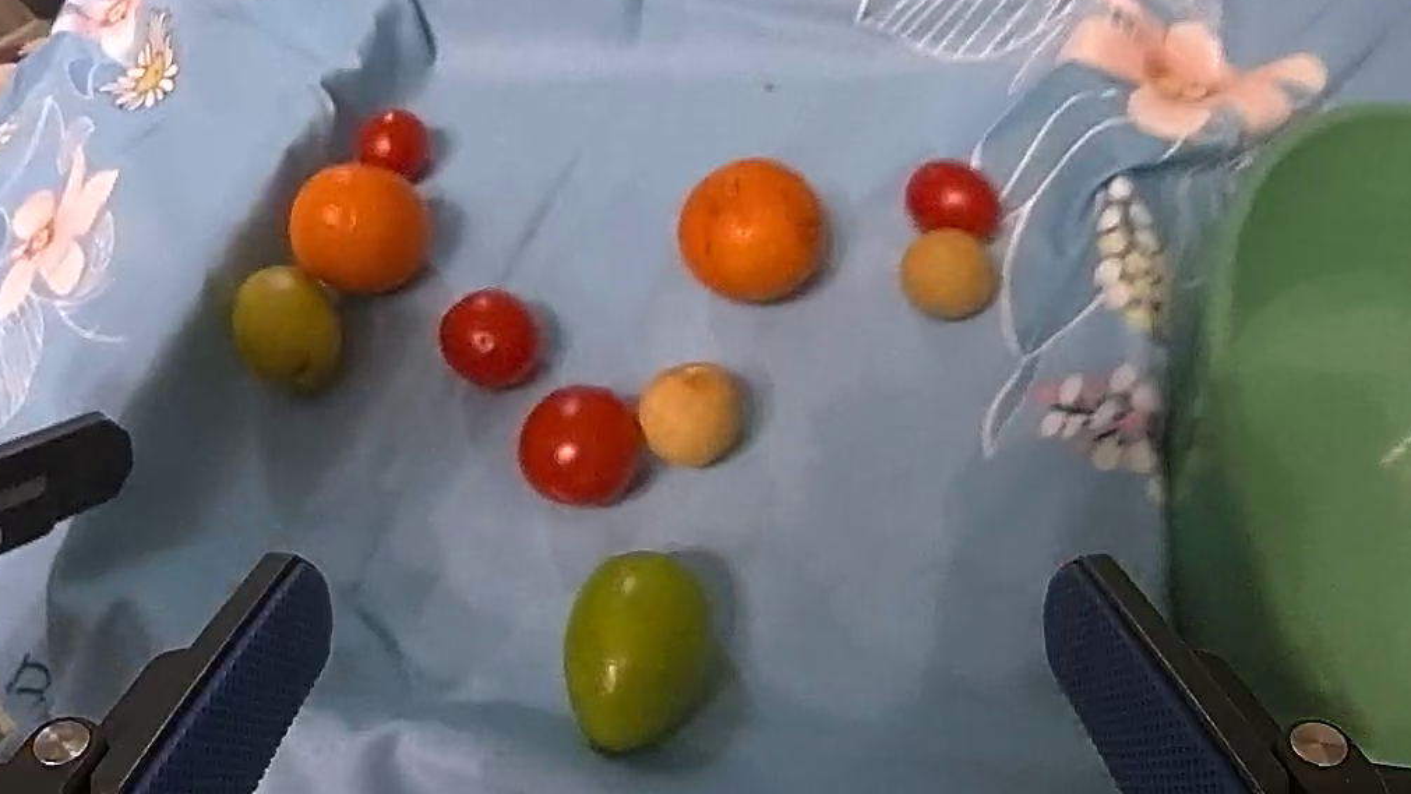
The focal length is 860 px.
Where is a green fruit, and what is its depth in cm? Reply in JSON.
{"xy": [635, 648], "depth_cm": 16.8}
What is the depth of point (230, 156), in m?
0.316
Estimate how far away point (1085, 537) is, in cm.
17.0
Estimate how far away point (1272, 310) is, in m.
0.192
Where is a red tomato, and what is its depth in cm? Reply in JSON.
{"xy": [487, 332], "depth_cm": 23.3}
